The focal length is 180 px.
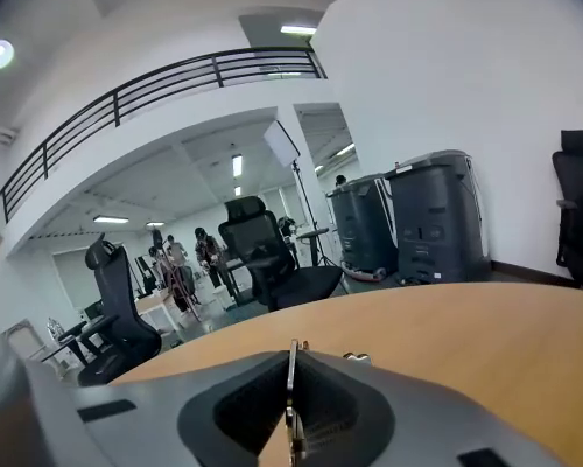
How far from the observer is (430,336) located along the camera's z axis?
0.553 ft

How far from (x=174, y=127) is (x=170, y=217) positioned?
160.49 inches

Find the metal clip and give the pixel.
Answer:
(290, 368)

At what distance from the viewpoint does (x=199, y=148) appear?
9.828 feet

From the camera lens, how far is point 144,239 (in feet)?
17.927

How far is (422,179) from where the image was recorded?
1.036 metres

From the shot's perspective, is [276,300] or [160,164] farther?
[160,164]

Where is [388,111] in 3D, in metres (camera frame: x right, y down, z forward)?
(1.143, -1.504, 1.826)

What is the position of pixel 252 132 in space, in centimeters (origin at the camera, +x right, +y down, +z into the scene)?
(-72.0, -190.3, 315.3)

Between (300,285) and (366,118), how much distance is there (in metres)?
2.393

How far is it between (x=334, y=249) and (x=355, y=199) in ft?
3.008

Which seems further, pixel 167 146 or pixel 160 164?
pixel 160 164

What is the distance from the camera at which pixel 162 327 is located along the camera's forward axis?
7.747 ft

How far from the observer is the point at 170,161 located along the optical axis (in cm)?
283.2

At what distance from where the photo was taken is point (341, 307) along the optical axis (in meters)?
0.302

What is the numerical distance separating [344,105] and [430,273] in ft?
8.652

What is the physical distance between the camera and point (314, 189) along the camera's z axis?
2428 mm

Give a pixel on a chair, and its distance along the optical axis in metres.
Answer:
(274, 259), 0.908 metres

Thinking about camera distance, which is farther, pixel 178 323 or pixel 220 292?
pixel 220 292
